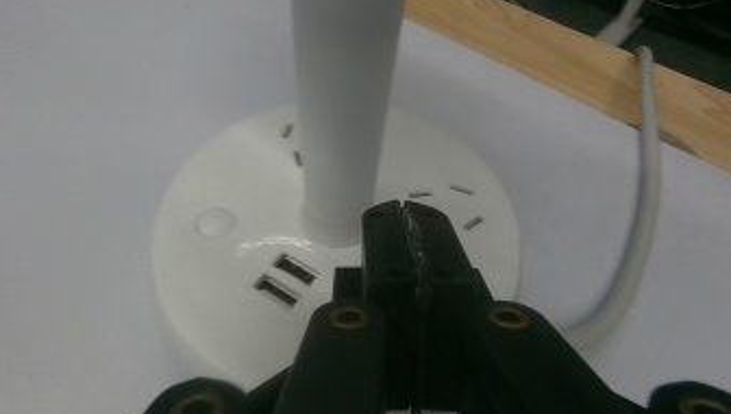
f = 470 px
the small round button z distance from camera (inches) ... 5.7
